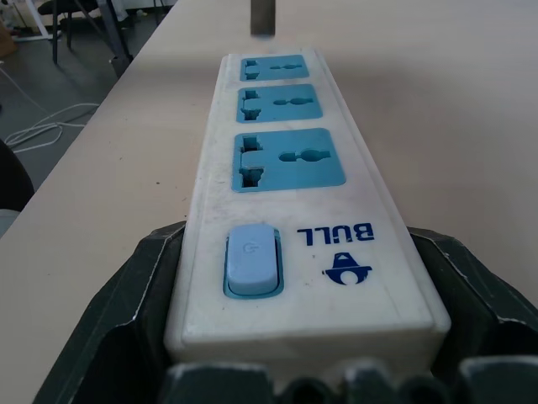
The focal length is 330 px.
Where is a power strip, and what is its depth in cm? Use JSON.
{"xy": [303, 279], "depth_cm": 6.9}
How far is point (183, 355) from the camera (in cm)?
6.1
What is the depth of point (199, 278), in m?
0.070
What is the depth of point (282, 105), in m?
0.129
